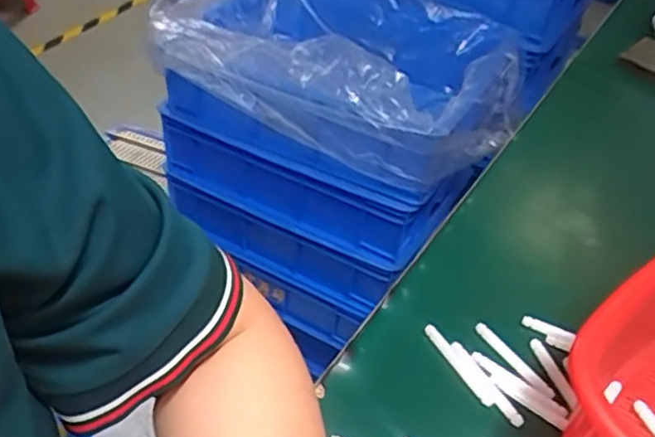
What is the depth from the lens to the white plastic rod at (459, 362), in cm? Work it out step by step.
Opposite edges: (429, 324), (494, 404)
True size parallel to the image plane ≈ 5.9 cm
Size in the image = √((494 − 429)² + (404 − 324)²) = 103 px
Focal length ≈ 650 px
Depth = focal length × true size / size in the image = 650 × 5.9 / 103 = 37.2 cm
